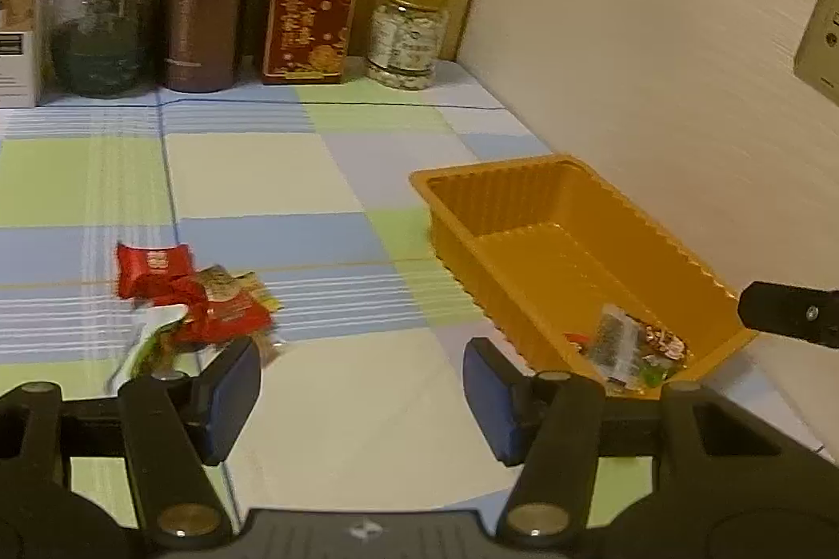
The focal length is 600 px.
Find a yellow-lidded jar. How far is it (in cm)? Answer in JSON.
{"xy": [409, 32], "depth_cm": 75.3}
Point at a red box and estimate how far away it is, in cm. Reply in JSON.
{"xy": [310, 17], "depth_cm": 69.9}
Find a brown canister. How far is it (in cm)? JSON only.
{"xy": [204, 5], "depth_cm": 64.0}
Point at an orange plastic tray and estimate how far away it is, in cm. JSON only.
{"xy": [492, 175], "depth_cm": 53.1}
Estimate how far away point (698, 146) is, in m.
0.528
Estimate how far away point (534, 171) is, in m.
0.558
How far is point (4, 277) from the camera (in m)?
0.397
